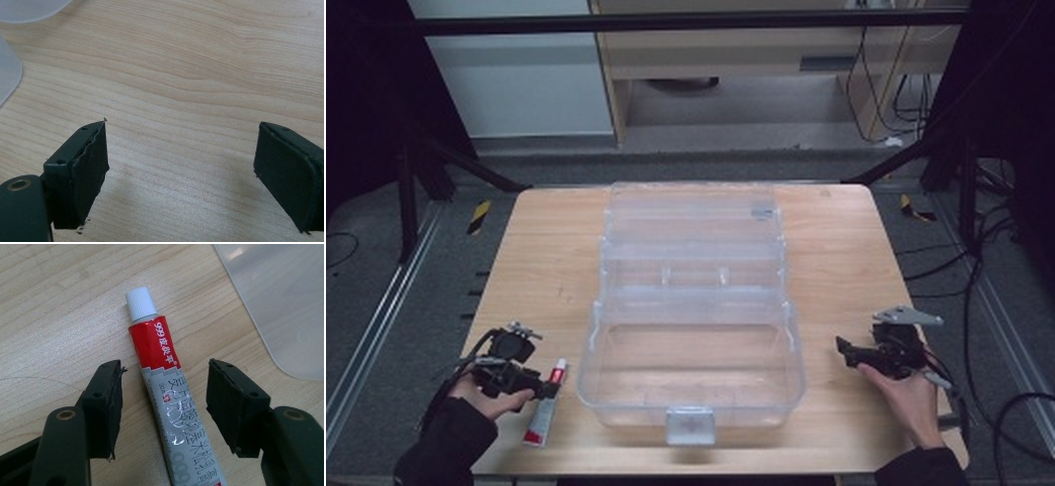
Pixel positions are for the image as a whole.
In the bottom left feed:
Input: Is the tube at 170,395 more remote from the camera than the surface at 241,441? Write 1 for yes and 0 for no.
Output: 1
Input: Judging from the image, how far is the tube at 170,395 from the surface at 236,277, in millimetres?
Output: 90mm.
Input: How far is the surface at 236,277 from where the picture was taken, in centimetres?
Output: 14.7cm.
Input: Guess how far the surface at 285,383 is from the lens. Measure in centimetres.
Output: 15.3cm.
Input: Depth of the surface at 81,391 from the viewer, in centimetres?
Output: 12.5cm.
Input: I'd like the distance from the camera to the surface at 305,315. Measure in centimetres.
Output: 15.7cm.
